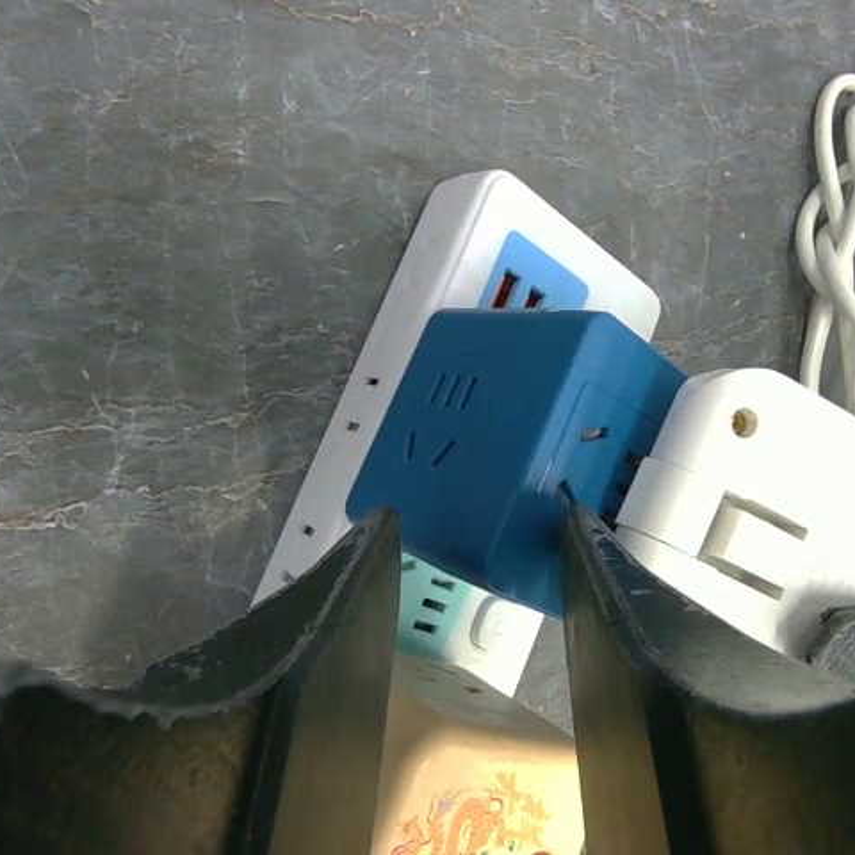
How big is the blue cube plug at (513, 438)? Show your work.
True size: about 5.9 cm
Edges: (448, 572), (576, 310)
Apparent size = sqrt((576 - 448)^2 + (572 - 310)^2) = 292 px
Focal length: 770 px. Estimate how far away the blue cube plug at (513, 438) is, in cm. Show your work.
Distance from the camera = focal length * true size / apparent size = 770 * 5.9 / 292 = 15.6 cm
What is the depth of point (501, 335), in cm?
17.1
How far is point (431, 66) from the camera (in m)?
0.22
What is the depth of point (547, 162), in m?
0.25
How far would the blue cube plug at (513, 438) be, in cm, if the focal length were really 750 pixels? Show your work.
Distance from the camera = focal length * true size / apparent size = 750 * 5.9 / 292 = 15.2 cm
